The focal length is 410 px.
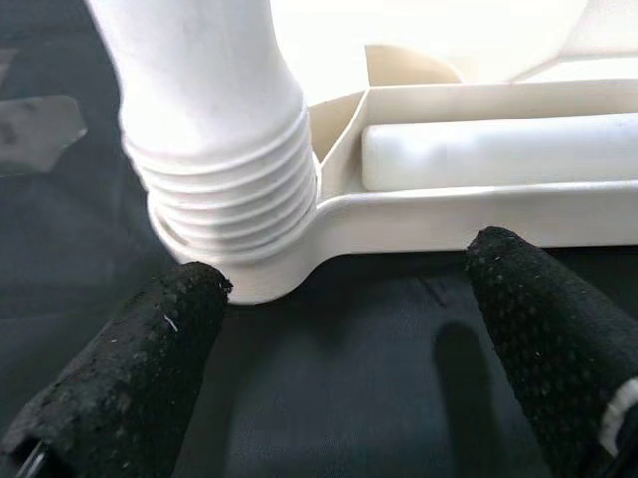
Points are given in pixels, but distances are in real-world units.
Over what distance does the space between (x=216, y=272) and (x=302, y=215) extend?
1.30 inches

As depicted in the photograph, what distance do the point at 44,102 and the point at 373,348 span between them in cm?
20.6

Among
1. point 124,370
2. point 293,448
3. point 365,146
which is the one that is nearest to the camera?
point 124,370

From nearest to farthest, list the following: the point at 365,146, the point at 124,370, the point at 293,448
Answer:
the point at 124,370
the point at 293,448
the point at 365,146

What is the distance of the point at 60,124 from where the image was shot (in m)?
0.19

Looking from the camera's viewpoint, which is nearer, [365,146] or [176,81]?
[176,81]

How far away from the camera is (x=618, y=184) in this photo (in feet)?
0.42

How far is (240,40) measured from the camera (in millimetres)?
78

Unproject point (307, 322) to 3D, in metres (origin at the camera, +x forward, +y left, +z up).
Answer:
(0.144, 0.009, -0.028)

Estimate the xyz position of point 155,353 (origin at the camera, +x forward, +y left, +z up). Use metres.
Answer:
(0.066, 0.029, -0.018)

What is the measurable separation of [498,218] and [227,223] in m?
0.09

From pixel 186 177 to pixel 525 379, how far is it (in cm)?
8.3

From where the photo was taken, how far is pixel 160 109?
0.277ft

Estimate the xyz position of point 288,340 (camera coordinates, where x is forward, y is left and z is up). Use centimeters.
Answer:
(14.0, 1.5, -3.4)

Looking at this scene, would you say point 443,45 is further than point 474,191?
Yes

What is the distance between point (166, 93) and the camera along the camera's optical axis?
0.08 m

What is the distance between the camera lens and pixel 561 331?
66 mm

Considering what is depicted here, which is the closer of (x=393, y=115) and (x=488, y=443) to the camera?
(x=488, y=443)

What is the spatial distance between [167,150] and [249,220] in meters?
0.03

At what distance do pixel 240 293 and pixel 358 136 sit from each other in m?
0.07

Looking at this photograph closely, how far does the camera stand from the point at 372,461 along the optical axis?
0.401 feet

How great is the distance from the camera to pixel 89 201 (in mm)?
170

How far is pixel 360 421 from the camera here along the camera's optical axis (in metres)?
0.13
